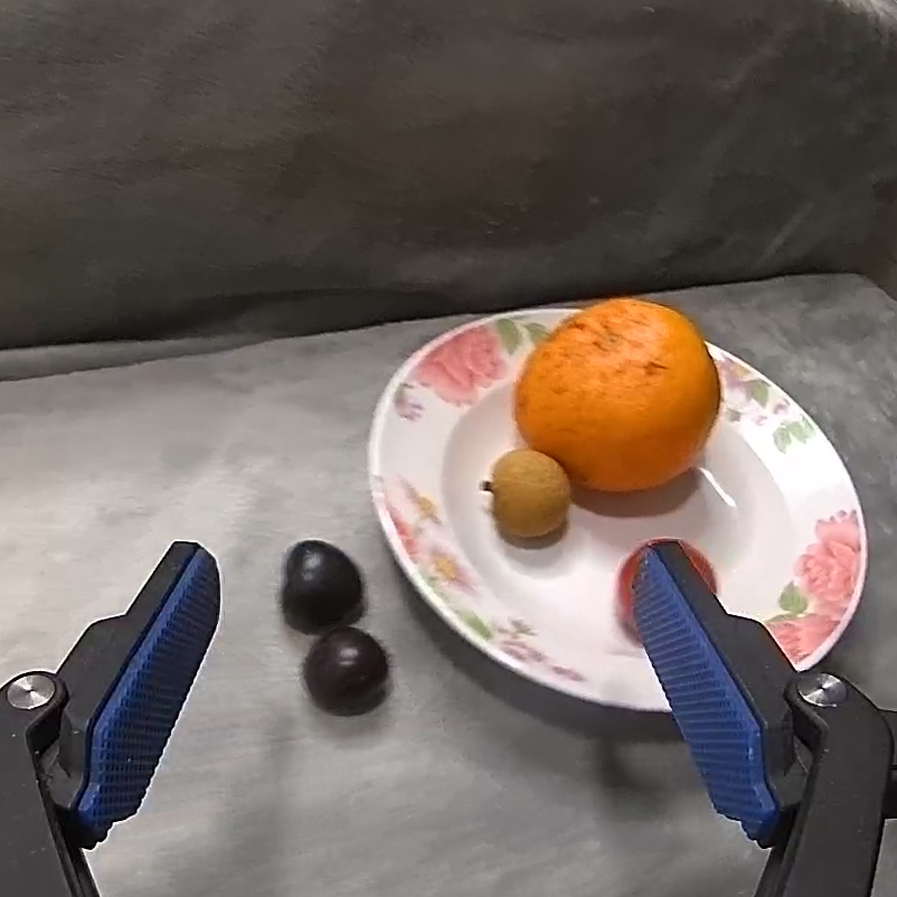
Measure the width of the large orange near (616, 396) from the image.

Approximately 6.6 centimeters.

How far does the camera sit from the grey covered backrest?

The camera is 22.2 centimeters from the grey covered backrest.

What is the distance between the large orange near (616, 396) and the floral plate near (772, 507), measured point to point?

Around 8.6 centimeters.

